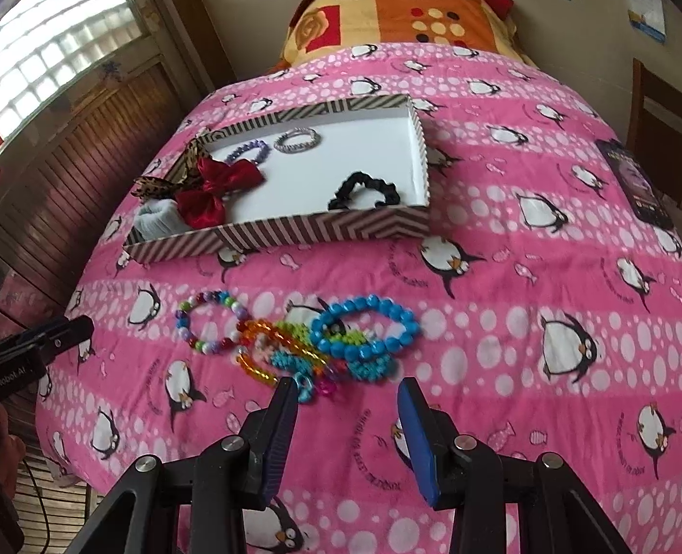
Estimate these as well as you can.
<question>Along the viewing direction, how far away is pixel (144, 375)?</question>
<answer>0.22 m</answer>
<question>depth of pixel (374, 335)</question>
<answer>0.20 m</answer>
<question>Guess how far pixel (244, 281) is from the lens.</question>
<answer>0.25 m</answer>
